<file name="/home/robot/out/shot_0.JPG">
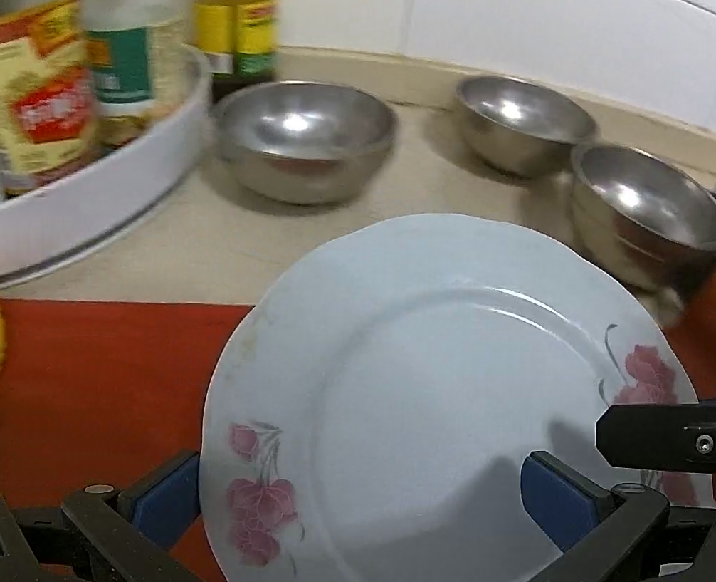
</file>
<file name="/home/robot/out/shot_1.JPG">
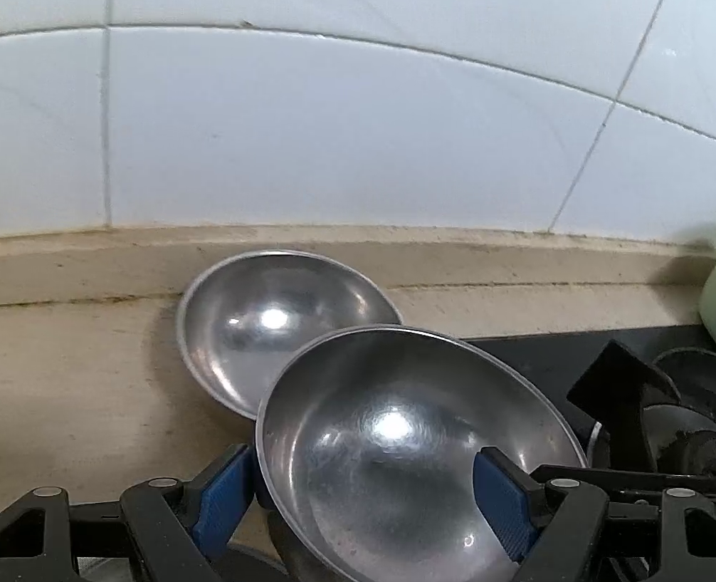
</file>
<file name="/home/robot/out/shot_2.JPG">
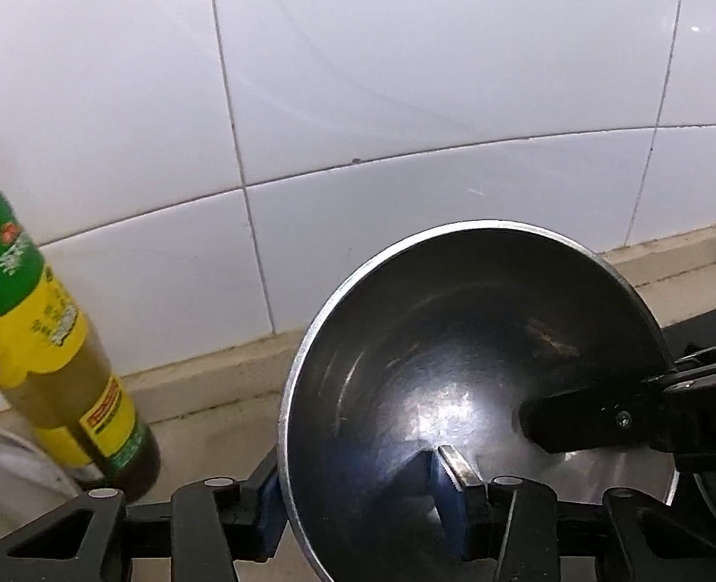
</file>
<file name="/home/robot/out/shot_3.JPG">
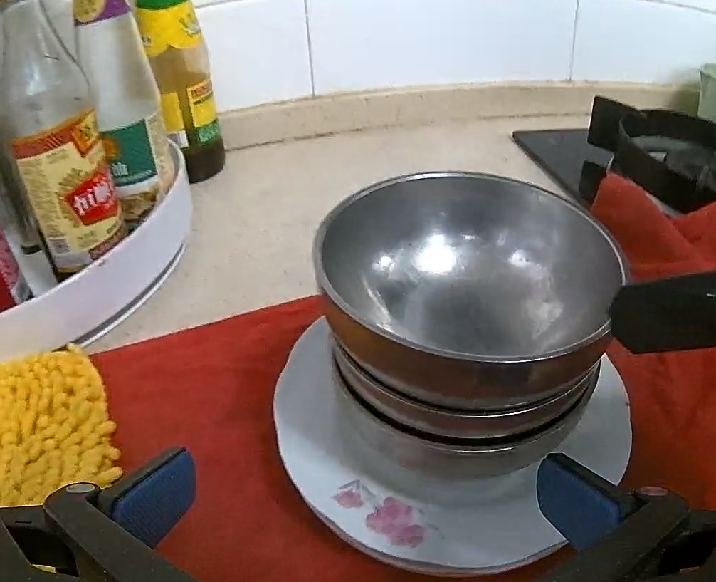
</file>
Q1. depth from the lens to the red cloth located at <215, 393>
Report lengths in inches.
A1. 11.9

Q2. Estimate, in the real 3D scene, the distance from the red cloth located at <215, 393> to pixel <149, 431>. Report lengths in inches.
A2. 1.8

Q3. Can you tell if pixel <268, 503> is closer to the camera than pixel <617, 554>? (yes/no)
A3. no

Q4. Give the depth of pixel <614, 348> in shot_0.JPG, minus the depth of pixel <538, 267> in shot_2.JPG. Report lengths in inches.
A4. 1.0

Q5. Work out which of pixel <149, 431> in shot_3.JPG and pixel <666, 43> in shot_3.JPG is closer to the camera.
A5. pixel <149, 431> in shot_3.JPG

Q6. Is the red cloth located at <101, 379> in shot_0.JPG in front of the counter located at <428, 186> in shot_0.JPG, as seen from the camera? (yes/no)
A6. yes

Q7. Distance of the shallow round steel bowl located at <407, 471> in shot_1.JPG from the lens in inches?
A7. 7.3

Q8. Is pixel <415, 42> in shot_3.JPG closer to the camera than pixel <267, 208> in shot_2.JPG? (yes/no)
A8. no

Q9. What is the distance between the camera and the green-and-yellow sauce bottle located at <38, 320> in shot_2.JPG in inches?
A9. 9.1

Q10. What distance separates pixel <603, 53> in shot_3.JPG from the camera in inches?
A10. 25.8

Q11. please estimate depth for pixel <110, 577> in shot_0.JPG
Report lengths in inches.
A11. 2.6

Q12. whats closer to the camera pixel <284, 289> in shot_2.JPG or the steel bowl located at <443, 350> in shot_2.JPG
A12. steel bowl located at <443, 350> in shot_2.JPG

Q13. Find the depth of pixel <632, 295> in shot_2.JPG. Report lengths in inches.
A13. 5.5

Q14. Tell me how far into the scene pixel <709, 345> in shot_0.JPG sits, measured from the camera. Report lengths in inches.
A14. 10.0

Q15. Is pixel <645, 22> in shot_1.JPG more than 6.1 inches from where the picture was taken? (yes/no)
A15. yes

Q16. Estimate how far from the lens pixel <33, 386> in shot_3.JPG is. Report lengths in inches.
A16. 11.0

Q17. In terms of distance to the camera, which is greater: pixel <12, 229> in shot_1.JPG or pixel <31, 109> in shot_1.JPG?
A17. pixel <12, 229> in shot_1.JPG

